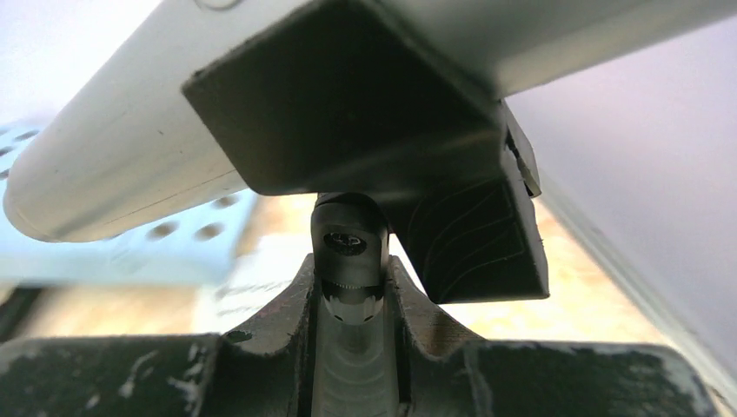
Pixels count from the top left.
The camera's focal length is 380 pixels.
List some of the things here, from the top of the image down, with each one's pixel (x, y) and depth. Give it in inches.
- light blue plastic rack: [196, 245], 12.1 in
- white paper: [258, 276], 14.6 in

